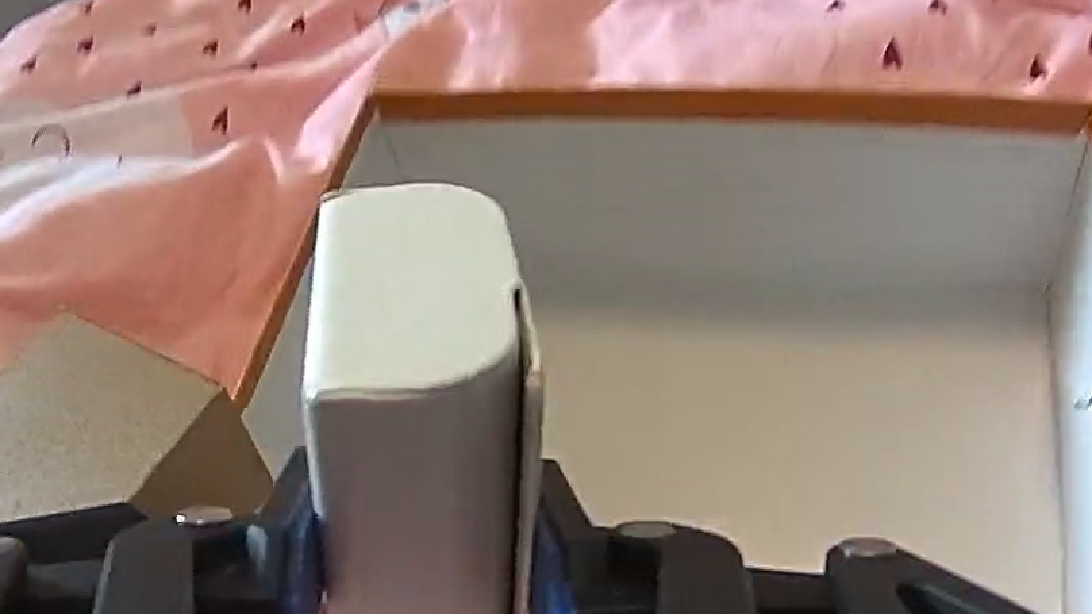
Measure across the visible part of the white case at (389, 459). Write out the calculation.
Real size ≈ 2.5 cm
Opposite edges: (307, 459), (539, 459)
Size in pixels = 539 - 307 = 232 px
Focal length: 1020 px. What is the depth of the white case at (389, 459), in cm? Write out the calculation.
Depth = focal length × real size / size in pixels = 1020 × 2.5 / 232 = 11.0 cm
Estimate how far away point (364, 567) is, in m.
0.113
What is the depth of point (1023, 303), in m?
0.394
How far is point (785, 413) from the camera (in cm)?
40.4
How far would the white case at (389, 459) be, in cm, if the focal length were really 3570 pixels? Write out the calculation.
Depth = focal length × real size / size in pixels = 3570 × 2.5 / 232 = 38.5 cm
